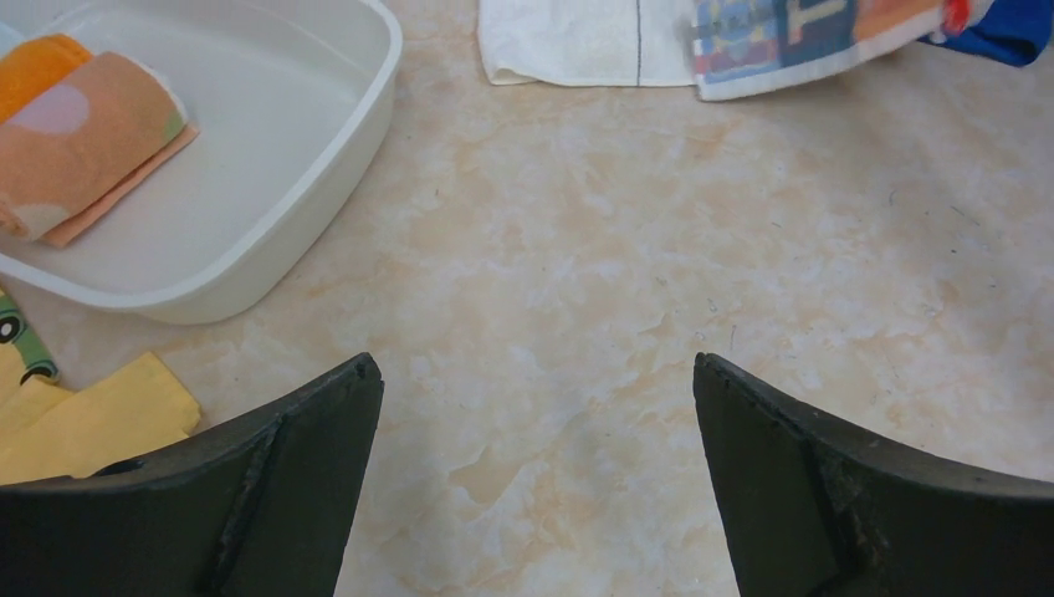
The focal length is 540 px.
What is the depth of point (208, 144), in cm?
41.5
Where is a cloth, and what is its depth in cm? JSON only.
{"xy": [564, 42], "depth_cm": 46.8}
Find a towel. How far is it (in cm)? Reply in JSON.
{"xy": [86, 137], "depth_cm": 34.6}
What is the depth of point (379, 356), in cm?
34.5
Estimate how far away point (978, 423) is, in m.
0.339
